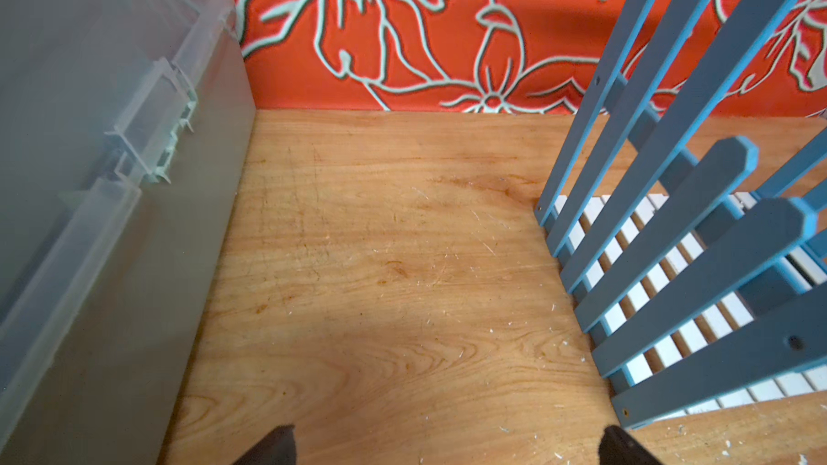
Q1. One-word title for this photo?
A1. Tabletop

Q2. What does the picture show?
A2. A wooden surface with a translucent plastic box on the left, a blue slatted rack with a white slatted base on the right, and a red floral-patterned backdrop behind, with two dark gripper tips at the bottom edge.

Q3. The translucent grey plastic box seen at <95, 284>: does the gripper go up or down in its camera picture to point straight at it?
A3. Up

